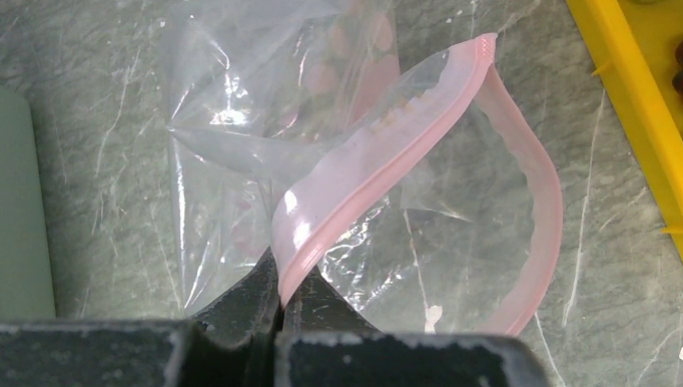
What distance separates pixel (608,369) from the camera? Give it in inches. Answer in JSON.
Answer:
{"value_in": 13.0}
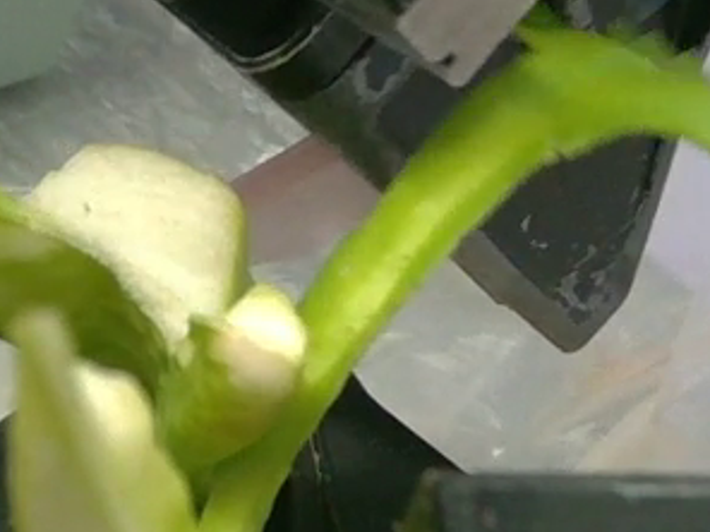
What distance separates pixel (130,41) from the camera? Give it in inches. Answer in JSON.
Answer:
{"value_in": 26.5}
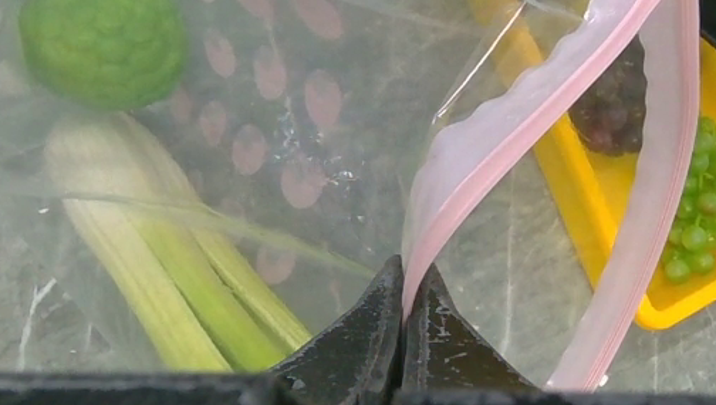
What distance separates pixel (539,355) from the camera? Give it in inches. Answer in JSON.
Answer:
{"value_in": 16.5}
